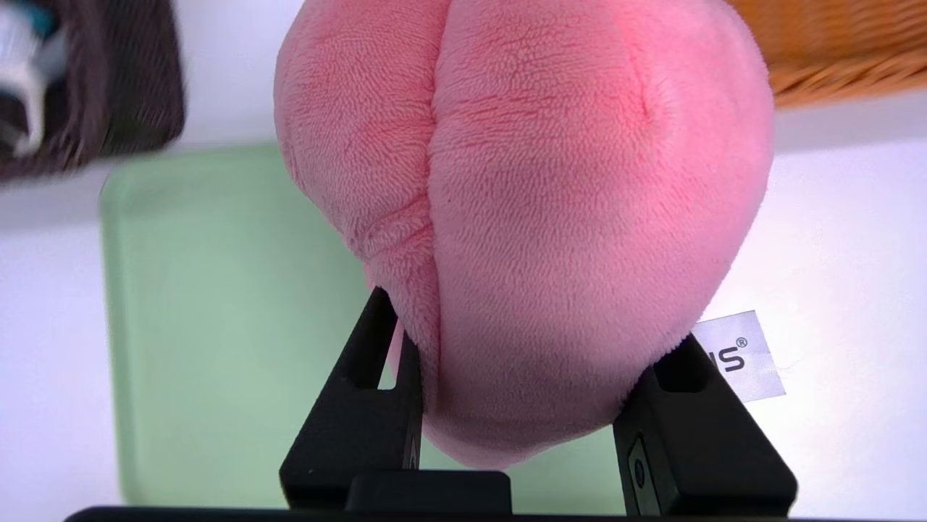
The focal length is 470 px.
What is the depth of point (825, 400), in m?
0.278
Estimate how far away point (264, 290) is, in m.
0.334
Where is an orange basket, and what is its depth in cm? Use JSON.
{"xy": [844, 46], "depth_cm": 27.6}
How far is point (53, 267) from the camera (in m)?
0.366
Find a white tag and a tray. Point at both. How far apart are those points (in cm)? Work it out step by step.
White tag: pixel (728, 336), depth ~ 28.6 cm
Tray: pixel (236, 288), depth ~ 33.7 cm
Offset across the image ~ 32.8 cm
Depth offset = 33.7 - 28.6 = 5.1 cm
Total distance = sqrt(offset across the image**2 + depth offset**2) = sqrt(32.8**2 + 5.1**2) = 33.2 cm
